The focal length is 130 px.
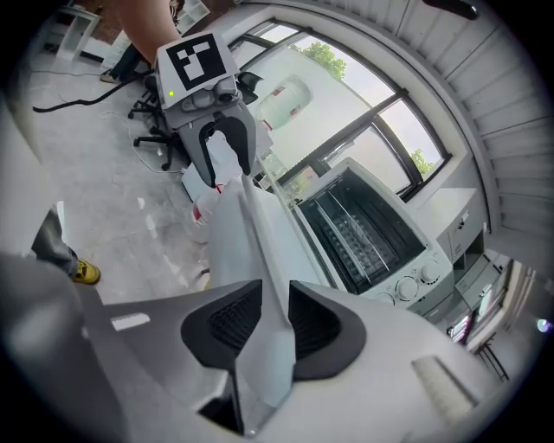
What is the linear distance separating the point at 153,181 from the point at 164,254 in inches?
23.51

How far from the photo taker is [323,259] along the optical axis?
0.313 metres

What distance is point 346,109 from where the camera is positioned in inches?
41.30

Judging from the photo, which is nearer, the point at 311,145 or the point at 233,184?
the point at 233,184

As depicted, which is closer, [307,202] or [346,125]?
[307,202]

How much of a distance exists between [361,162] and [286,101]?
0.989 m

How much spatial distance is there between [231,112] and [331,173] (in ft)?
1.100

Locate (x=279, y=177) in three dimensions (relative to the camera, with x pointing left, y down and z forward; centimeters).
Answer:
(-5.6, -44.2, 139.4)

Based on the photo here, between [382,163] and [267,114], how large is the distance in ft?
4.087

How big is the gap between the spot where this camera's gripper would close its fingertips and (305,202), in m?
0.355

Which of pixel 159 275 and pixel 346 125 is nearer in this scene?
pixel 159 275

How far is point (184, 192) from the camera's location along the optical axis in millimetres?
998

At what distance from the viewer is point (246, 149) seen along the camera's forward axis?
0.625 feet

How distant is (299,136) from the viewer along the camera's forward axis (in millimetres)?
1249

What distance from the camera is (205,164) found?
164mm

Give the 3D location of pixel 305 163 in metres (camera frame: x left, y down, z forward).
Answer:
(-0.303, -0.539, 1.208)

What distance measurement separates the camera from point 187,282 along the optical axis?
639 millimetres

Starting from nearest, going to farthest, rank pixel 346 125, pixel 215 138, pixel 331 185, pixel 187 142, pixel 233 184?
pixel 187 142 < pixel 233 184 < pixel 331 185 < pixel 215 138 < pixel 346 125

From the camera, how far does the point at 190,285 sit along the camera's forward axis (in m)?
0.644

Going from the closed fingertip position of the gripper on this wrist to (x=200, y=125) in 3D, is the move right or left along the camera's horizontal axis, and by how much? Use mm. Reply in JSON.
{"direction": "left", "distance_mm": 88}

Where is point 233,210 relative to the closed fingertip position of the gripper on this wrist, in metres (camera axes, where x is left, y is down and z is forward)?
(0.064, -0.066, 0.117)

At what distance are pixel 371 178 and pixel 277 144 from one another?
127.9 cm

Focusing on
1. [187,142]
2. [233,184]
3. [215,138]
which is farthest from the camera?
[215,138]

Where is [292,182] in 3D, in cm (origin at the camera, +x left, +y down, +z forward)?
(-19.4, -38.8, 137.3)

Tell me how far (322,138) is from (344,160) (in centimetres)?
106.8

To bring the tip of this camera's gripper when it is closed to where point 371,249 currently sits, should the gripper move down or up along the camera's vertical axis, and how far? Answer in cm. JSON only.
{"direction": "down", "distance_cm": 6.9}

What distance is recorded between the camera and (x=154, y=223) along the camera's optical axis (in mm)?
658
